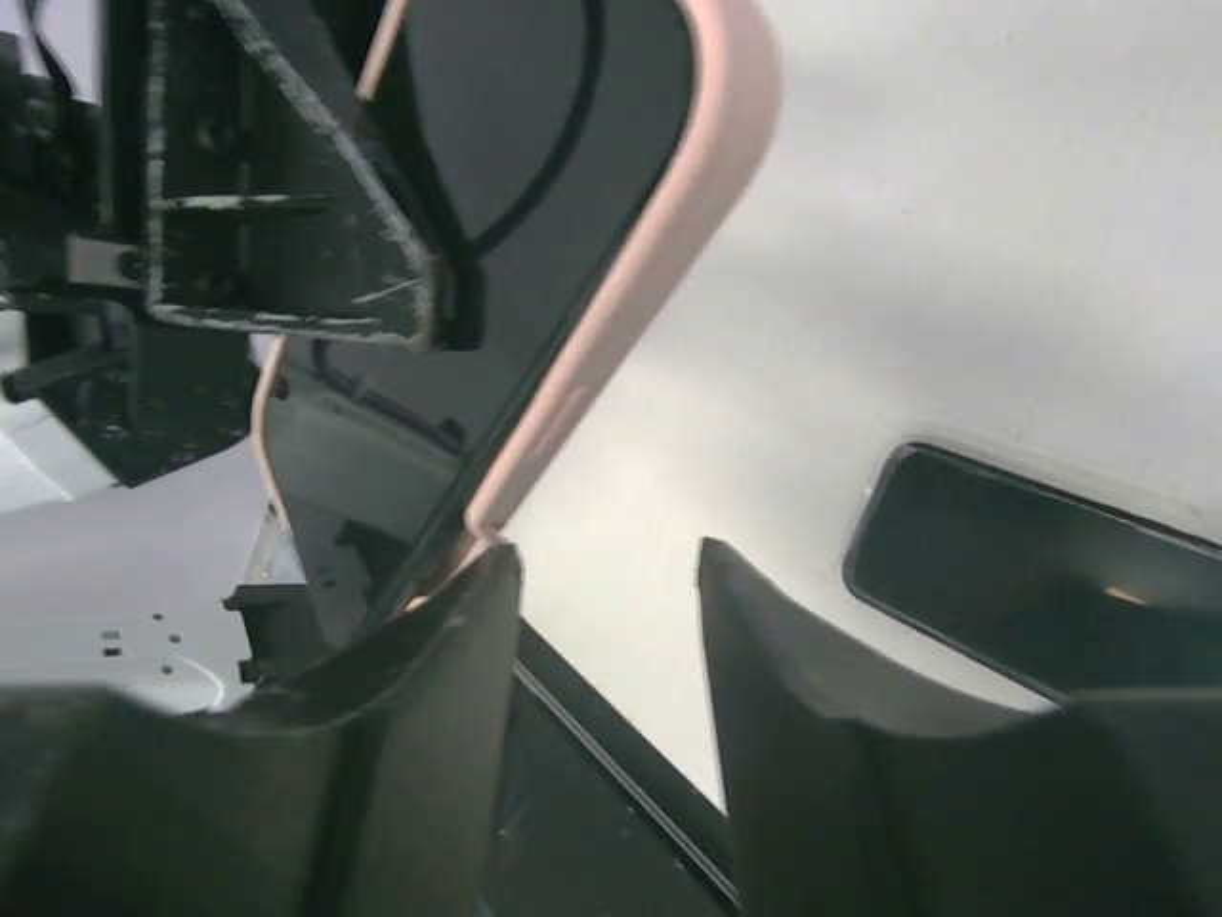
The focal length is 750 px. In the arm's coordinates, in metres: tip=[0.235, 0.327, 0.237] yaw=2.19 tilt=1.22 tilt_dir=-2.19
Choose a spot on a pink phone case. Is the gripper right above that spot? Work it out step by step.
Pink phone case: pixel (736, 96)
Spot straight below the gripper: (606, 556)
Offset right in the image ≈ 0.061 m
Offset up in the image ≈ 0.046 m
Image right, in the arm's axes = (cos(yaw), sin(yaw)) = (cos(2.19), sin(2.19)) = (-0.580, 0.814)
Image up, in the arm's axes = (-sin(yaw), cos(yaw)) = (-0.814, -0.580)
Move = offset right × image right + offset up × image up = 0.061 × (-0.580, 0.814) + 0.046 × (-0.814, -0.580) = (-0.073, 0.023) m
Target = tip + move = (0.235, 0.327) + (-0.073, 0.023) = (0.162, 0.350) m
Distance to move = √((-0.073)² + 0.023²) = 0.077 m
Lined up (within 0.02 m)? 0.077 ≥ 0.02, so no
